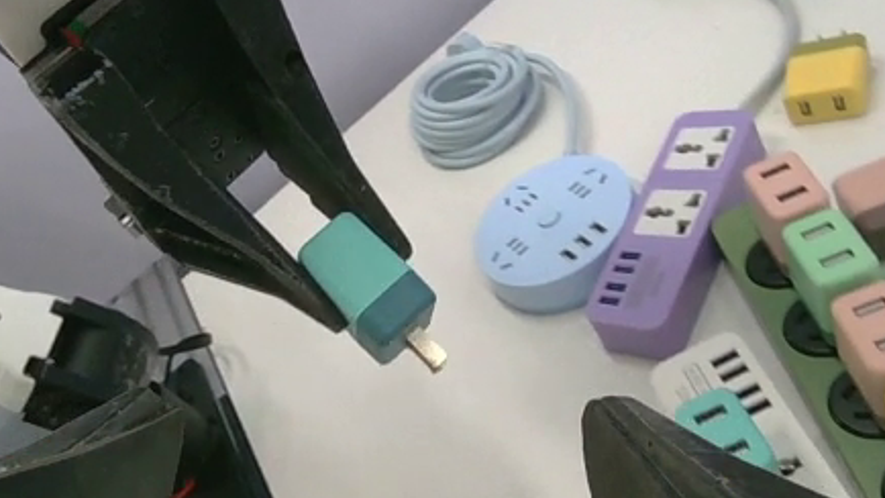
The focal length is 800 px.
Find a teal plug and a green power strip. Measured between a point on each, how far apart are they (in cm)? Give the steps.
Teal plug: at (372, 286), depth ≈ 27.1 cm
Green power strip: at (816, 370), depth ≈ 35.4 cm
Offset in the image plane ≈ 19.9 cm
Depth offset = 35.4 − 27.1 = 8.3 cm
Distance = √(offset in the image plane² + depth offset²) = √(19.9² + 8.3²) = 21.6 cm
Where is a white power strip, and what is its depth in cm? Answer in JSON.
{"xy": [720, 360], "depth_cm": 38.2}
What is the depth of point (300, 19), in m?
0.772
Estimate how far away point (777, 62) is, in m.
0.513
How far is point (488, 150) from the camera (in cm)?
62.2
